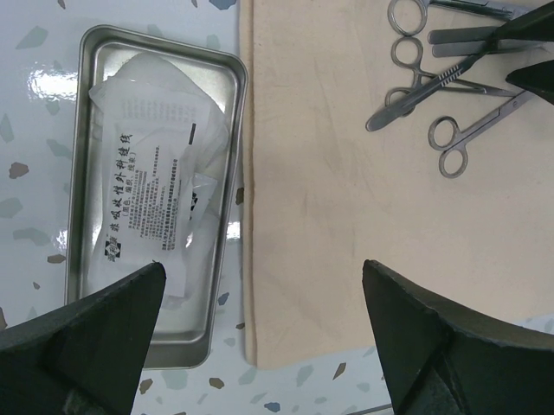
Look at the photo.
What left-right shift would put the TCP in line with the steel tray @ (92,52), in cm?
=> Left: 10 centimeters.
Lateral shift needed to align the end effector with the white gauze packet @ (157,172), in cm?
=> Left: 7 centimeters.
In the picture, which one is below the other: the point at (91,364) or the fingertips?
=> The point at (91,364).
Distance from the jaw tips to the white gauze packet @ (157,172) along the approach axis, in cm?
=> 7 centimeters.
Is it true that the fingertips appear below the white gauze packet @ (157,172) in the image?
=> Yes.
